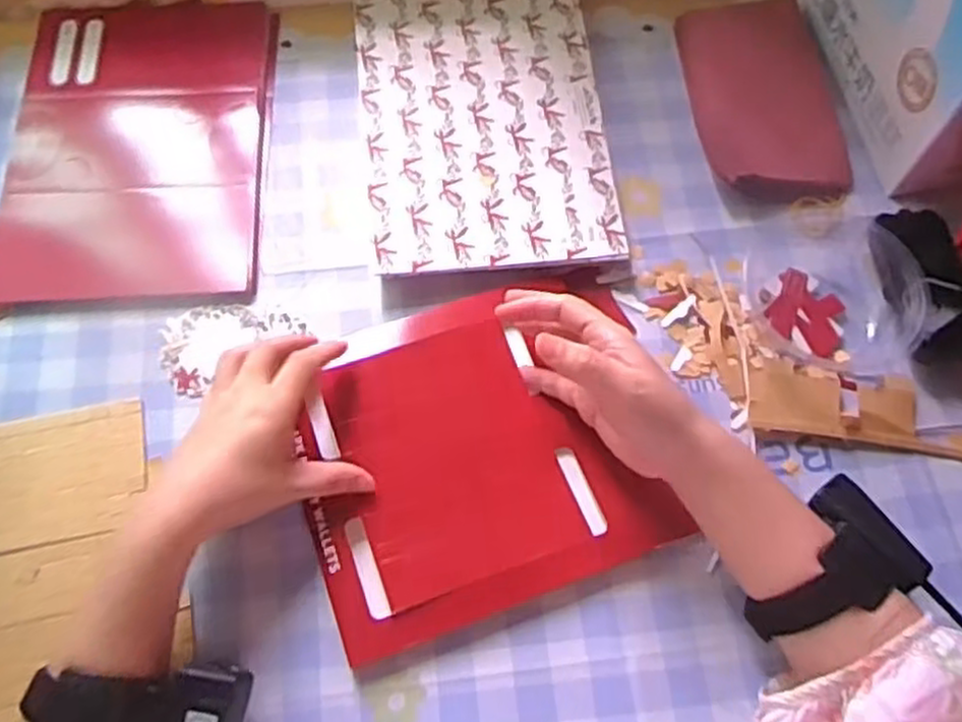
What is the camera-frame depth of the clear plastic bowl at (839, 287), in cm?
52.8
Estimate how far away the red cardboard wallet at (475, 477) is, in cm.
48.5
